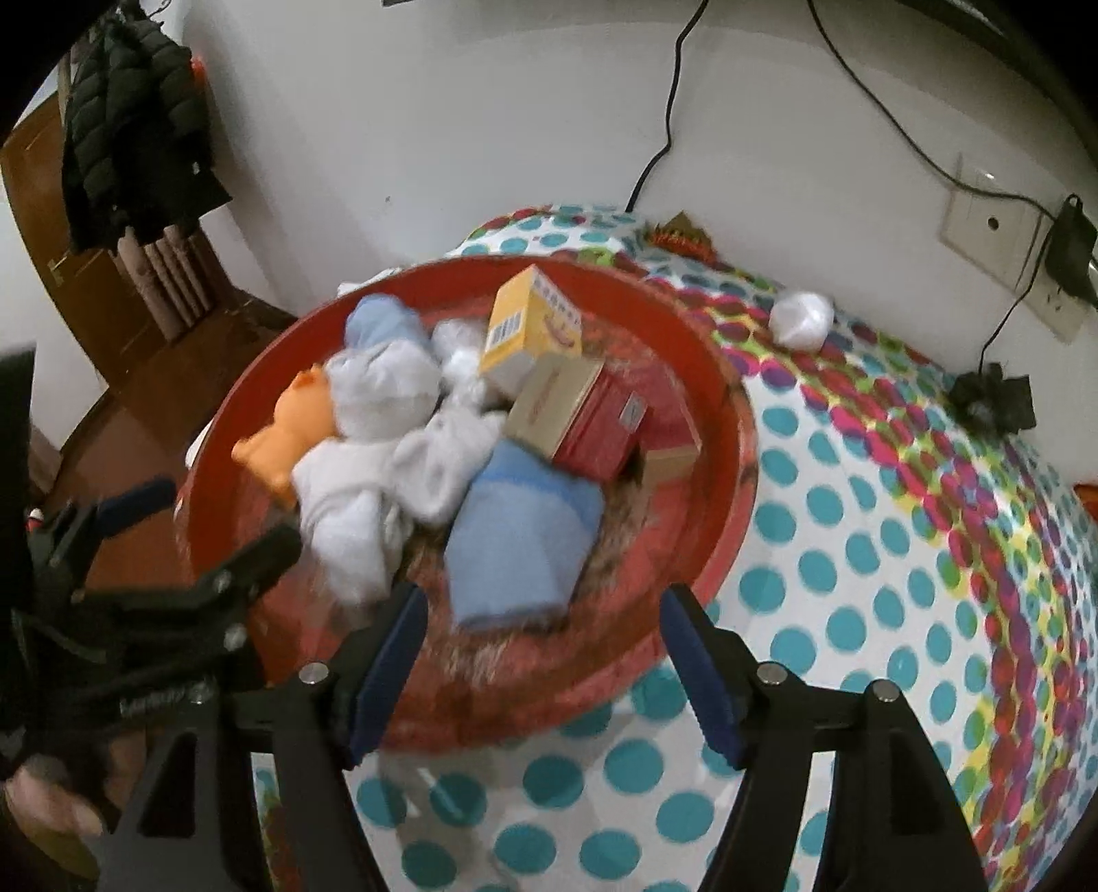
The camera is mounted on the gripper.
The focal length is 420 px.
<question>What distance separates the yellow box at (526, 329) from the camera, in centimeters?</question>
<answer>Approximately 20.0 centimeters.</answer>
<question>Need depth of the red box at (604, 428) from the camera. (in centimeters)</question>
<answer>It's 17.5 centimeters away.</answer>
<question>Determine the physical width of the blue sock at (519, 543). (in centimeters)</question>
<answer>Approximately 5.6 centimeters.</answer>
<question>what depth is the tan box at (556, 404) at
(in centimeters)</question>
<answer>Around 17.4 centimeters.</answer>
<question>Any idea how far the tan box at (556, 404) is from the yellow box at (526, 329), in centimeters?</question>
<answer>It comes to 5.2 centimeters.</answer>
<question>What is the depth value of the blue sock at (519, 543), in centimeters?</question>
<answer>Roughly 15.6 centimeters.</answer>
